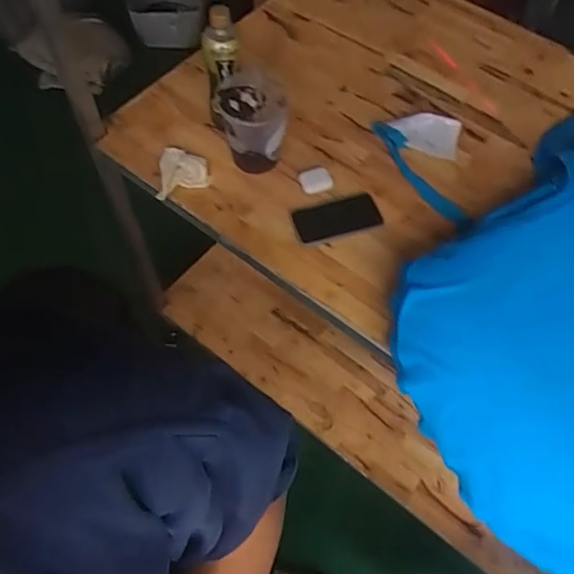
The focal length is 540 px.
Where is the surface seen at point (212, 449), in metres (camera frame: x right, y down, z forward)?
(-0.038, 0.083, 0.277)

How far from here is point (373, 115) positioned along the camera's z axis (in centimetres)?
105.6

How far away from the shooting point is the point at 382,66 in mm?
1128

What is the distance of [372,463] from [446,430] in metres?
0.736

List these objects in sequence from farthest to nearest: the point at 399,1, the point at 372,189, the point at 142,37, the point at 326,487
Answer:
1. the point at 142,37
2. the point at 326,487
3. the point at 399,1
4. the point at 372,189

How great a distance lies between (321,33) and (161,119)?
416 millimetres

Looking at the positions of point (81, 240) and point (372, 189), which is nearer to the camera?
point (372, 189)

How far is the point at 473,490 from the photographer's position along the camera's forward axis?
0.665m

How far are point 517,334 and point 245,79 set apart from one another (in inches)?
22.38

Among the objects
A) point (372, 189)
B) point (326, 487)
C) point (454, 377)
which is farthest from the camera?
point (326, 487)

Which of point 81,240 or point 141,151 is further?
point 81,240

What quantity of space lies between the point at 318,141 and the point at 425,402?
0.527m

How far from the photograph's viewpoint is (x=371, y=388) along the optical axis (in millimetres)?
1471

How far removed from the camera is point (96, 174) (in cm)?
121.0

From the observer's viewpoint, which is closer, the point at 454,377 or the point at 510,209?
the point at 454,377

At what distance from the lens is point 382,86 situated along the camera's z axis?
1.091m

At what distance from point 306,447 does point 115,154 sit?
91.4 cm

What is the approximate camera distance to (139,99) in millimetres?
1053

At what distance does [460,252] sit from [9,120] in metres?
1.047

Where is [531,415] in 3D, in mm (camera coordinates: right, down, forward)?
(297, 156, 659)

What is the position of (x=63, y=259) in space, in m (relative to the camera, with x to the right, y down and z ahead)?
(-0.545, -0.068, 1.320)

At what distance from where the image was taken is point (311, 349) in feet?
5.017

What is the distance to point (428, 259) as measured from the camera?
73.9 centimetres
